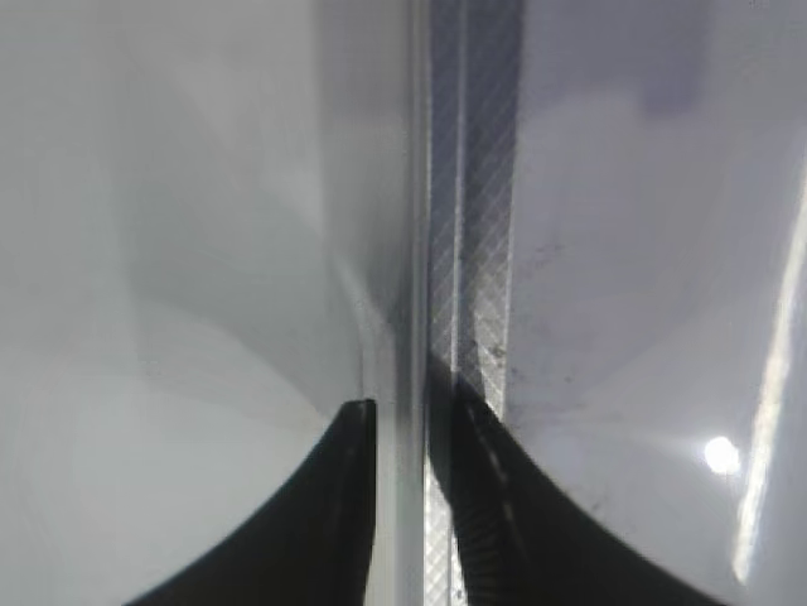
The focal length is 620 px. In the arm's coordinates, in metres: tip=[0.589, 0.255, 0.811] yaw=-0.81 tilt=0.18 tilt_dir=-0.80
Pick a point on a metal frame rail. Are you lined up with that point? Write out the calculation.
Metal frame rail: pixel (473, 190)
Where the gripper would land: (412, 446)
Error right in the image ≈ 0.011 m
Error up in the image ≈ 0.051 m
Image right, in the arm's axes = (cos(yaw), sin(yaw)) = (cos(-0.81), sin(-0.81)) = (0.689, -0.724)
Image up, in the arm's axes = (-sin(yaw), cos(yaw)) = (0.724, 0.689)
Move = error right × image right + error up × image up = 0.011 × (0.689, -0.724) + 0.051 × (0.724, 0.689) = (0.045, 0.027) m
Target = tip + move = (0.589, 0.255) + (0.045, 0.027) = (0.634, 0.282) m
Length of the move = √(0.045² + 0.027²) = 0.052 m
Lined up (within 0.02 m)? 0.052 ≥ 0.02, so no
